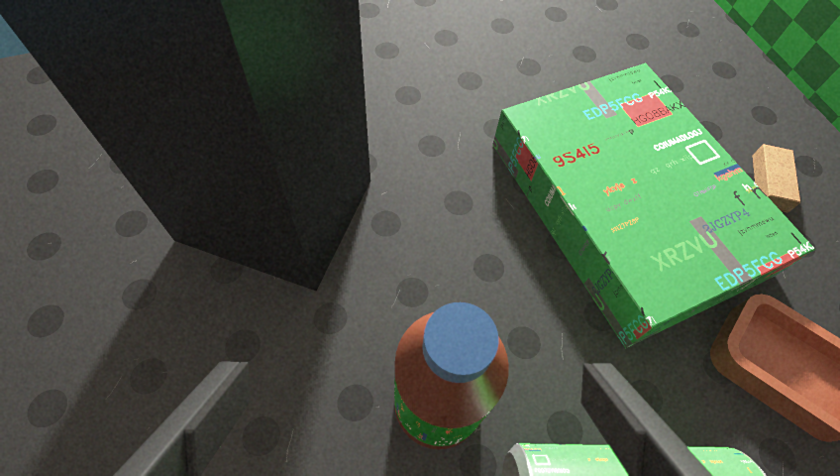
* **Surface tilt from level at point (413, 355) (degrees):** 62
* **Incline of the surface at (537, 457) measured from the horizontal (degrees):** 48
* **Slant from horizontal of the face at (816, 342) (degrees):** 89
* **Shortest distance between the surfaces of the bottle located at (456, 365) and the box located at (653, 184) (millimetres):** 101
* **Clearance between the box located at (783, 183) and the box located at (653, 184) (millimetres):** 29
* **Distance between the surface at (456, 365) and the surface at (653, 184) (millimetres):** 228
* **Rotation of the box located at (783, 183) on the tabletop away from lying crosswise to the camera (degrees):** 76
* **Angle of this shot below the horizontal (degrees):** 61
